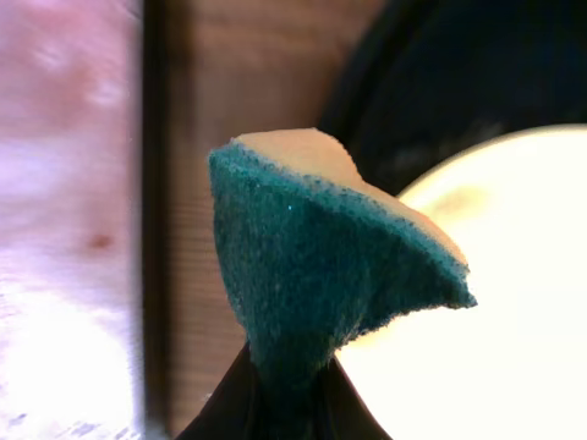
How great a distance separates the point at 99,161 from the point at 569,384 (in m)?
0.23

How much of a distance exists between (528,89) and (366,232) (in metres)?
0.15

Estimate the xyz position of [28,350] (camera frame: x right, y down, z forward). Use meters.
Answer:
(-0.130, 0.064, 0.190)

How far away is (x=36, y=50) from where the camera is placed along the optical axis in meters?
0.18

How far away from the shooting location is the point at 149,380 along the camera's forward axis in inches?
7.37

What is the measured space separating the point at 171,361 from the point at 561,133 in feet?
0.66

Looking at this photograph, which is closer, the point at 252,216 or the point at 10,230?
the point at 252,216

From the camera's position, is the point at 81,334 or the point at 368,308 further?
the point at 81,334

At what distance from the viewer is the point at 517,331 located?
174mm

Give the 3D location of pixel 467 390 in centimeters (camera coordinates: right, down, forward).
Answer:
(7.6, 7.5, 17.4)

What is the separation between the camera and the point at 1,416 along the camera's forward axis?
7.57 inches

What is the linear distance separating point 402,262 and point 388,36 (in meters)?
0.14

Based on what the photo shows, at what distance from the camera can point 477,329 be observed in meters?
0.17

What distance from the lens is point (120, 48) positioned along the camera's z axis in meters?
0.18

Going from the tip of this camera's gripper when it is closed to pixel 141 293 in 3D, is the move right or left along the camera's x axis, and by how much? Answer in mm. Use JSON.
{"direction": "left", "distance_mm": 69}

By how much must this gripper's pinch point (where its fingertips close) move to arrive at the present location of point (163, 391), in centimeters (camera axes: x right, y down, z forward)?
(-5.9, 4.8, 9.2)

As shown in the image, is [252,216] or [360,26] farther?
[360,26]

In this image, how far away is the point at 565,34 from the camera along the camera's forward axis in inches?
6.69

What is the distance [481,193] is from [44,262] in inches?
8.04

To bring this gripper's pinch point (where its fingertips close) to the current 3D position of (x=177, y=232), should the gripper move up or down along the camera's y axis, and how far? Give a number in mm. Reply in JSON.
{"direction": "up", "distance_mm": 28}

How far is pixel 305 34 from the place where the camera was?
0.18m

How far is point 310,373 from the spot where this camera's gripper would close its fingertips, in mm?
23

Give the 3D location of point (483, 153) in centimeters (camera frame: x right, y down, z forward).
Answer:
(8.2, -2.9, 17.3)

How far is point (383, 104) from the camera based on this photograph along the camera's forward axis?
0.574ft

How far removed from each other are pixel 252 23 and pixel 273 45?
14 millimetres
